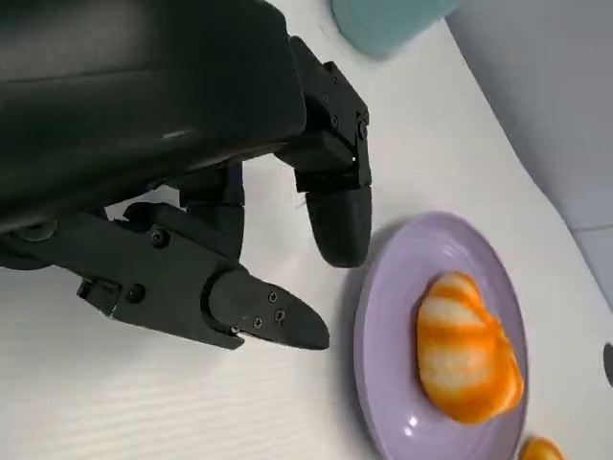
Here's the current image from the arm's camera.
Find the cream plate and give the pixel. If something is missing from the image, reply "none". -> none
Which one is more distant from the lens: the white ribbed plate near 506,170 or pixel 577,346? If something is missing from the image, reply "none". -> none
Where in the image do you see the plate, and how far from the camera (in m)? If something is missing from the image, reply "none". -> 402,287, 0.277 m
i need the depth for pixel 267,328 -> 0.108 m
